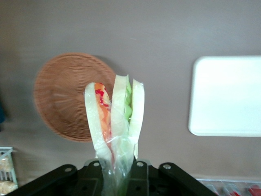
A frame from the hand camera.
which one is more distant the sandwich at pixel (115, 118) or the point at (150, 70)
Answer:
My answer is the point at (150, 70).
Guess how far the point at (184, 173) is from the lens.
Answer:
Looks like 10.5 cm.
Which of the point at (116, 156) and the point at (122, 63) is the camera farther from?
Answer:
The point at (122, 63), by depth.
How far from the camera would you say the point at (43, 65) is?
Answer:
The depth is 48.0 cm.
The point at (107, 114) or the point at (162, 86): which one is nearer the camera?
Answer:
Pretty sure it's the point at (107, 114).
